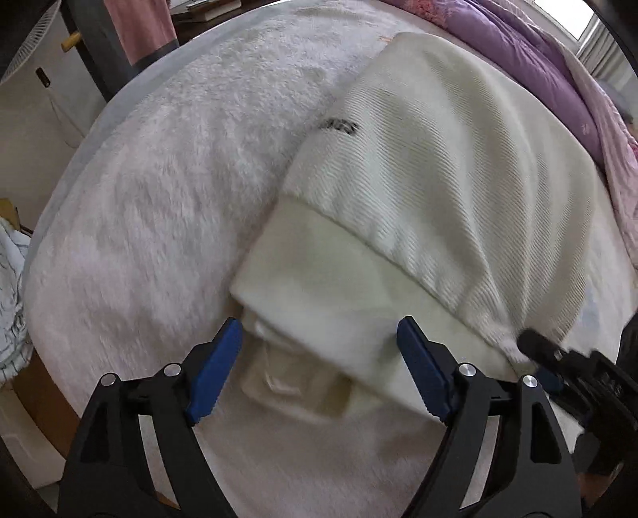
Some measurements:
the cream ribbed-knit sweater at (430, 175) depth (from camera): 4.7 in
real distance the fluffy white blanket at (158, 206) to the cream ribbed-knit sweater at (430, 175): 7.9 in
the fluffy white blanket at (158, 206) camera range: 6.6 in
